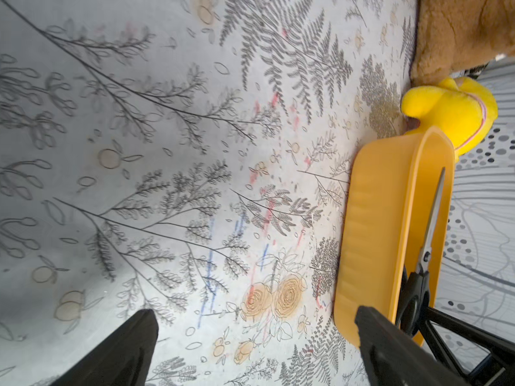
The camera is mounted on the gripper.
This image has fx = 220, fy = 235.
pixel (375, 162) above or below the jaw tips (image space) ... above
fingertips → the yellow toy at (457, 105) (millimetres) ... 348
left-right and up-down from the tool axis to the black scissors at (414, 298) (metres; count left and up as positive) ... -0.157, -0.091
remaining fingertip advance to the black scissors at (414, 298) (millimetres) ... 83
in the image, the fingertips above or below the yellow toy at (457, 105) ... below
